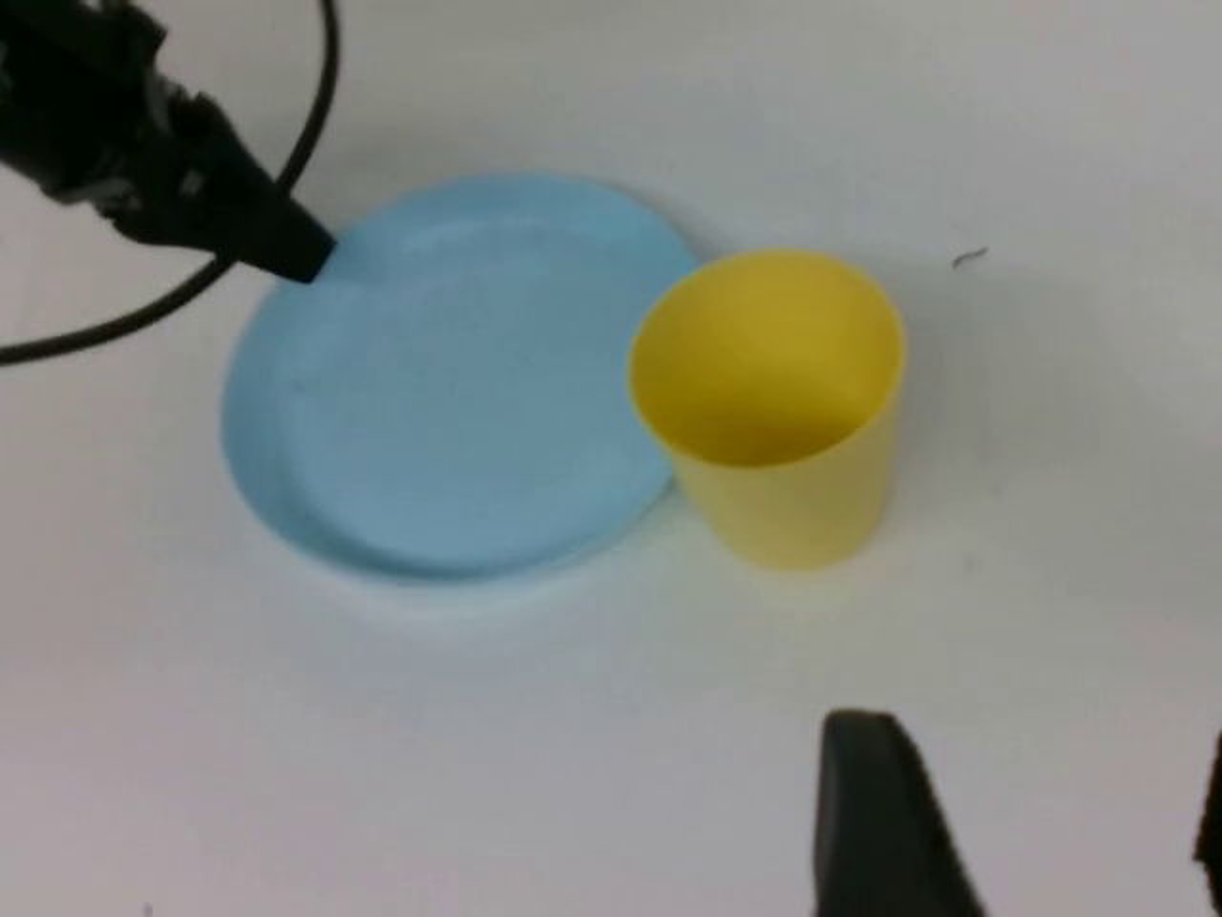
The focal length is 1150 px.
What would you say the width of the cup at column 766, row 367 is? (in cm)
7.5 centimetres
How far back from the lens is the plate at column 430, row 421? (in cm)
44.8 centimetres
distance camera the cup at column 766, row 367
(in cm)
37.7 centimetres
